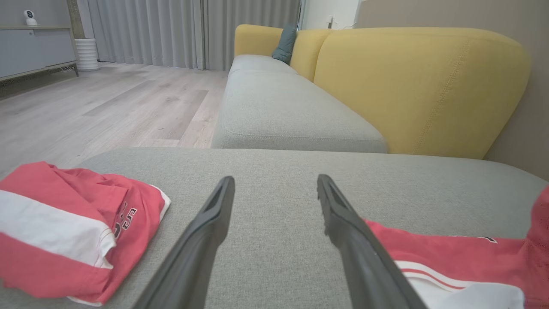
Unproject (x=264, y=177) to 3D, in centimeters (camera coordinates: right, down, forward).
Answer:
(-1.7, 2.3, 33.9)

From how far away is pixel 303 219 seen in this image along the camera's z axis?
26.6cm

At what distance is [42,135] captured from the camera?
1100 mm

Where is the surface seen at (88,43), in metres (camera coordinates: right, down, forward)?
(-2.236, -1.448, 2.400)

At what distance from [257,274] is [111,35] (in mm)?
4211

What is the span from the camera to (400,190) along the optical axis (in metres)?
0.339

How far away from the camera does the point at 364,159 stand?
44.5 cm

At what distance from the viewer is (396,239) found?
22.4 centimetres

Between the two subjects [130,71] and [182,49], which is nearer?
[130,71]

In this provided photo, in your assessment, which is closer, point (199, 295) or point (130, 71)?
point (199, 295)

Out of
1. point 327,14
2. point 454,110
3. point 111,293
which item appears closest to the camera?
point 111,293

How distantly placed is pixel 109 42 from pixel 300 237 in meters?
4.229

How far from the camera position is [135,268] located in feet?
0.642

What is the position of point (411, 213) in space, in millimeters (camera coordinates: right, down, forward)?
(194, 70, 292)

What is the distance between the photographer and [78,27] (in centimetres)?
235.7

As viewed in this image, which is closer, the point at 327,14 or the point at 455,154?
the point at 455,154

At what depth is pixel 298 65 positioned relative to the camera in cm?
190.7

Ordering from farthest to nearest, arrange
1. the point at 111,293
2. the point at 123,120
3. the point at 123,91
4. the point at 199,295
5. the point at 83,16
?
the point at 83,16 → the point at 123,91 → the point at 123,120 → the point at 111,293 → the point at 199,295

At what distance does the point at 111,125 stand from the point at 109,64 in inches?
101.06

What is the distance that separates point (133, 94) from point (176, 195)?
209.7 cm

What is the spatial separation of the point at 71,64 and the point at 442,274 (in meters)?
3.293

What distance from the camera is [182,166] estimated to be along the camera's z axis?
353 mm

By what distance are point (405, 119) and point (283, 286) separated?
0.673m
